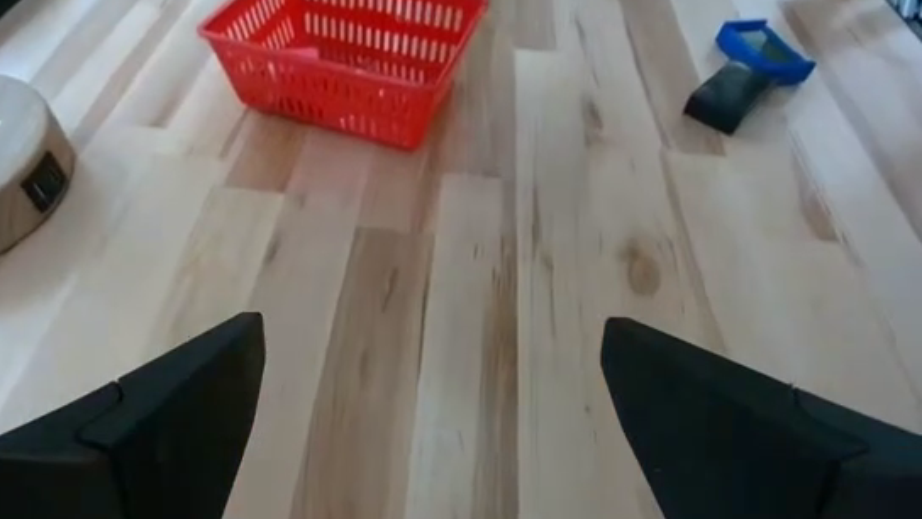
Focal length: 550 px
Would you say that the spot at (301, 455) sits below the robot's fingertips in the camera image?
yes
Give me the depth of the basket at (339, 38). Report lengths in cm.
40.4
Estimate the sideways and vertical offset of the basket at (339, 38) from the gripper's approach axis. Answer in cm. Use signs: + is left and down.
4.4, -6.7
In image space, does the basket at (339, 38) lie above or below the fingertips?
above
